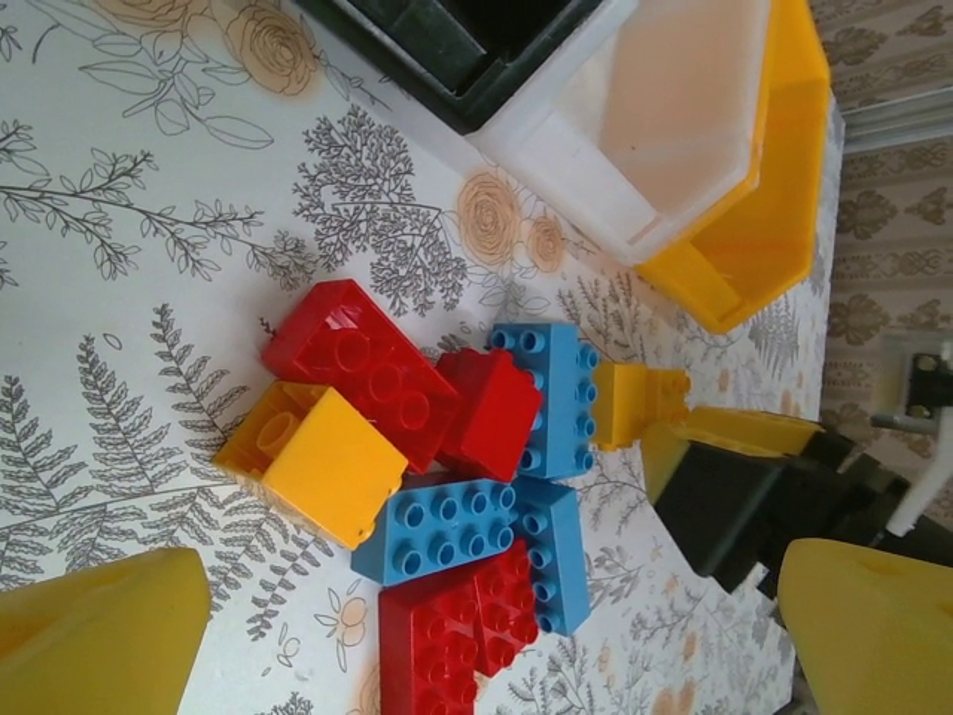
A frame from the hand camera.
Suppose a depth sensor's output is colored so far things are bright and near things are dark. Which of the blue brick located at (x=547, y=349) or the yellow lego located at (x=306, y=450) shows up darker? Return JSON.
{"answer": "the yellow lego"}
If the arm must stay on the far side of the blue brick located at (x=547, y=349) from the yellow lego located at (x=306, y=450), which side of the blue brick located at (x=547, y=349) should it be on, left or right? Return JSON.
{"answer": "right"}
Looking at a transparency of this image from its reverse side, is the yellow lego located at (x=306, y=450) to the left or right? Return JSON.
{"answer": "right"}
